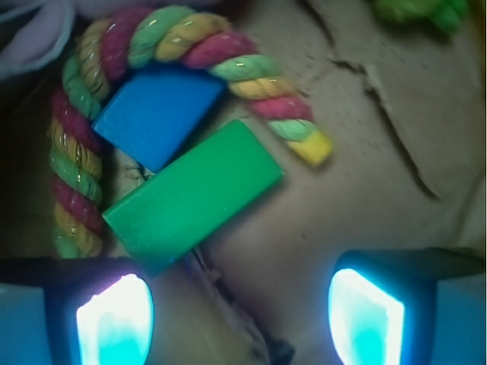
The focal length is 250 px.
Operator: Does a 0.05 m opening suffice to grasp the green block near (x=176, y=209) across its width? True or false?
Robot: True.
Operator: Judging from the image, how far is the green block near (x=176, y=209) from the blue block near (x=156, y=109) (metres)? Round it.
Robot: Approximately 0.04 m.
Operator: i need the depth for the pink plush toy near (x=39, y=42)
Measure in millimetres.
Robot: Approximately 81 mm.
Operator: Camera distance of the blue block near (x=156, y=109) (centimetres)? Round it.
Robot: I'd estimate 10 cm.
